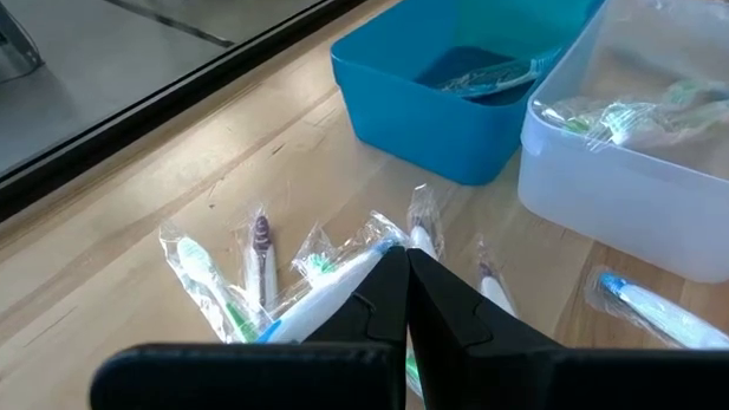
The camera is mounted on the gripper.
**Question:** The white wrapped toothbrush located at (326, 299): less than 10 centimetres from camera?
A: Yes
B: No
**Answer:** B

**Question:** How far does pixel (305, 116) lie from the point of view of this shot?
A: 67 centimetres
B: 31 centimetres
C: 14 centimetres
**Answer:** B

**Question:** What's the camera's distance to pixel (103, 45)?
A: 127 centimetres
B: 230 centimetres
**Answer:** B

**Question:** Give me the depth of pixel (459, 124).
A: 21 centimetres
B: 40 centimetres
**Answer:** A

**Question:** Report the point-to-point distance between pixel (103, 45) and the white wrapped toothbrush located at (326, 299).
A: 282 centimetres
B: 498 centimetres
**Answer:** A

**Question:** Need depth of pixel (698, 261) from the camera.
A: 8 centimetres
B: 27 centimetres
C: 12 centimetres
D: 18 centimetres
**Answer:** D

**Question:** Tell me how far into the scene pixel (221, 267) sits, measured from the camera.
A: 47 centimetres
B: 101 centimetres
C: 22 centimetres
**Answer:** C

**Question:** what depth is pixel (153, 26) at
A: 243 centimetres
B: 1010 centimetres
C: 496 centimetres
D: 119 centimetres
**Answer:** A

